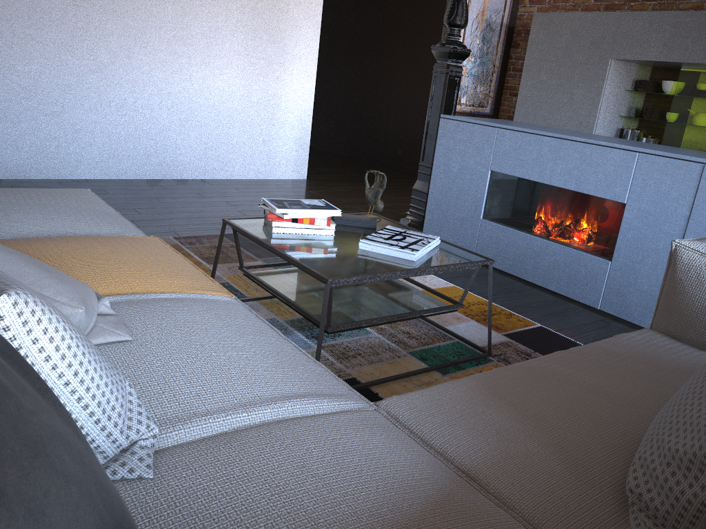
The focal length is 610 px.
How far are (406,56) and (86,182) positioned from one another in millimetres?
3864

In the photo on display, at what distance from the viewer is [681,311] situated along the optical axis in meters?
1.80

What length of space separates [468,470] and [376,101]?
673cm

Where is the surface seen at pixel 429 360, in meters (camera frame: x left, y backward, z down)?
(-0.29, -2.33, 0.35)

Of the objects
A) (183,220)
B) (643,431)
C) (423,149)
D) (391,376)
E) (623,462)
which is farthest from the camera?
(423,149)

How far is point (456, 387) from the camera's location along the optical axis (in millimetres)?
1365

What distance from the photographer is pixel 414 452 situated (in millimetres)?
1098

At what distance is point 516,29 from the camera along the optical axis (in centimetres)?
700

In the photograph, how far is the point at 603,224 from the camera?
3.10 metres

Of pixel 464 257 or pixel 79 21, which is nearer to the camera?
pixel 464 257

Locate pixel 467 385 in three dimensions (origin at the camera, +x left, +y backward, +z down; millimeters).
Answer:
(-258, -1376, 263)

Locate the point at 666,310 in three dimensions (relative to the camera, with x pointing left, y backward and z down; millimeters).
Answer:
(-951, -1855, 127)

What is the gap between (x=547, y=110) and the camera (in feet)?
19.5

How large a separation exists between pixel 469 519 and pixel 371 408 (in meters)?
0.37

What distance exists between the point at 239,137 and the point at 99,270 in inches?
156

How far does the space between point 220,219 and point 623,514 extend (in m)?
3.44

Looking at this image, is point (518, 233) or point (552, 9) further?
point (552, 9)

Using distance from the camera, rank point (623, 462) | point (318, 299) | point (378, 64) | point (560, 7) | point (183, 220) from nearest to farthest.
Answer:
point (623, 462) < point (318, 299) < point (183, 220) < point (560, 7) < point (378, 64)

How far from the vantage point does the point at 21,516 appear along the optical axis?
454mm

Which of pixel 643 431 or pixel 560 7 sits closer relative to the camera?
pixel 643 431

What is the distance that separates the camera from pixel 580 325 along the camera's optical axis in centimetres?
292

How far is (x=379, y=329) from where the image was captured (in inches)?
101

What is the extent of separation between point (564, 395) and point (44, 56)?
4.43m
